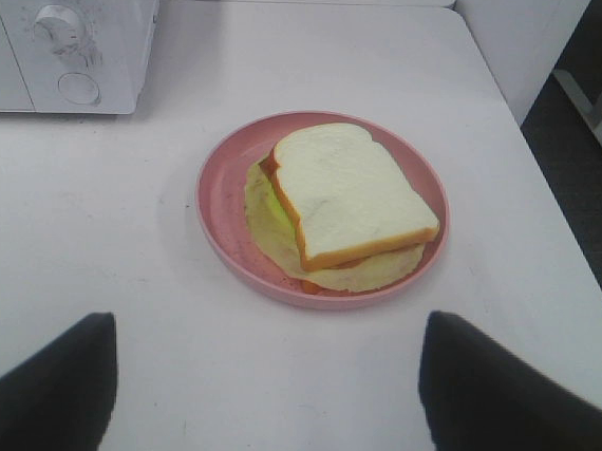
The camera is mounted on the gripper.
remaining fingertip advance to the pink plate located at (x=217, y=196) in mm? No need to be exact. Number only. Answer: 337
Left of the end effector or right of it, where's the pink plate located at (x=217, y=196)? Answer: left
